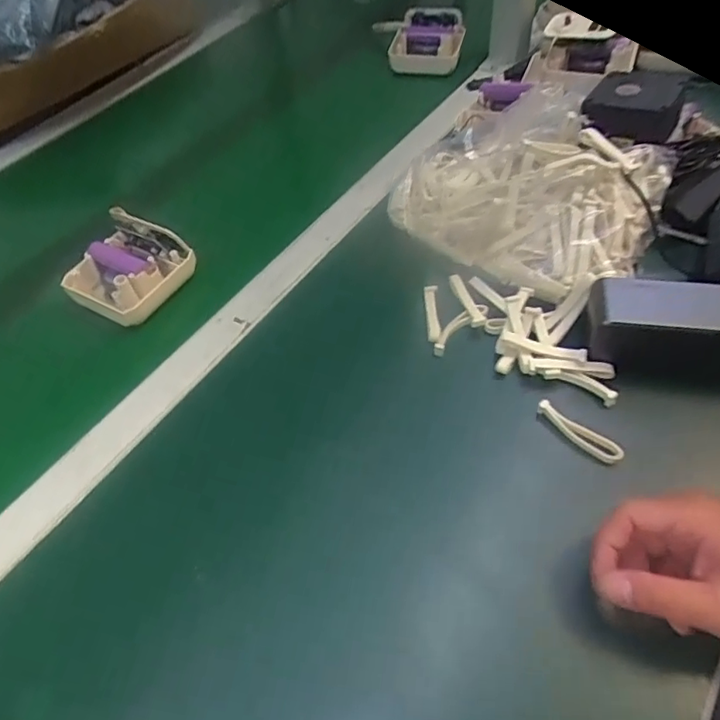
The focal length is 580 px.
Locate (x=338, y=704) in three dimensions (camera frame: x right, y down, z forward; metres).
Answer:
(-0.022, 0.352, 0.594)

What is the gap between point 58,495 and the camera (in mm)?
420

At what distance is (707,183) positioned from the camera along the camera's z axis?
0.52 meters

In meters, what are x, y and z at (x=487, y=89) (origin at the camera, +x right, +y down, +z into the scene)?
(0.148, -0.315, 0.676)

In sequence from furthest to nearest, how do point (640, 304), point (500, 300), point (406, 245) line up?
point (406, 245) > point (500, 300) > point (640, 304)

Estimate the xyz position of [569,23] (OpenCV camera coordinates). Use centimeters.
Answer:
(25.2, -40.4, 69.8)

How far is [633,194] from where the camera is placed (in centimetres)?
50.0

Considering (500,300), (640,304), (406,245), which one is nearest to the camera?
(640,304)

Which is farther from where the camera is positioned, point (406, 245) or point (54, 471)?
point (406, 245)

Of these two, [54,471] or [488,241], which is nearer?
[54,471]

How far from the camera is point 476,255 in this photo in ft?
1.71

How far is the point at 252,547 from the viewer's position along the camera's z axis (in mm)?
583

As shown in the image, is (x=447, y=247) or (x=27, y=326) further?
(x=27, y=326)

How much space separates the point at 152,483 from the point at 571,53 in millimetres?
683

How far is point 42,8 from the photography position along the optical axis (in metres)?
0.69

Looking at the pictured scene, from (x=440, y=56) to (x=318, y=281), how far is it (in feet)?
1.69

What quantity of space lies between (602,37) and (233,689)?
0.82m

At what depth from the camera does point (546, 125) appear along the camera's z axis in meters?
0.53

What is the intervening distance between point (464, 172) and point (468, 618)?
0.46 metres

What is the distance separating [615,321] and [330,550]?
360 mm

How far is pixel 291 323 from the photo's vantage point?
53.5cm

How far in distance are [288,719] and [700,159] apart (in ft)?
2.21

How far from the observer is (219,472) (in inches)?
21.78
